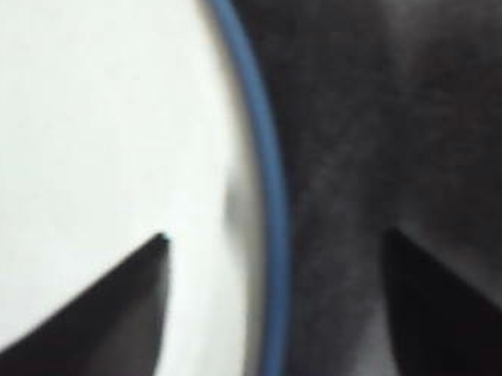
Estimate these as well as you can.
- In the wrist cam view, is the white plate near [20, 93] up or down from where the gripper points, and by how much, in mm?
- 14 mm up
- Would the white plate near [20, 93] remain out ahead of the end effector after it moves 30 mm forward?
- Yep
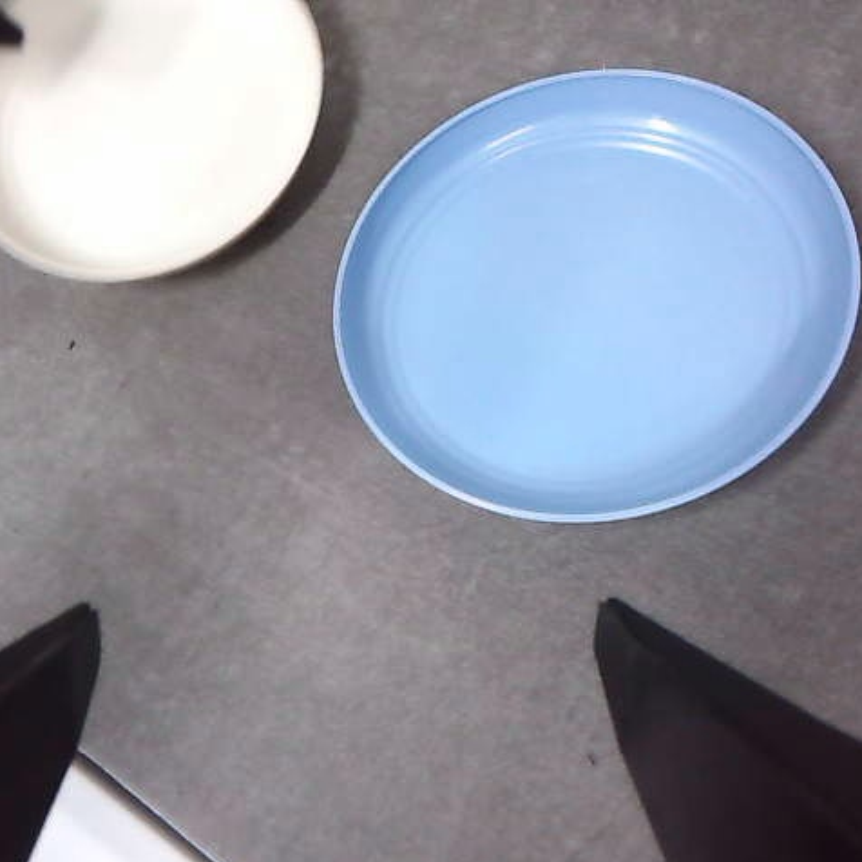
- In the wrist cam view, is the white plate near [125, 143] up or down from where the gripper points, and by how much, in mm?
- 57 mm up
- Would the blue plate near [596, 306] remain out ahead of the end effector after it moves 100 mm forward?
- Yep
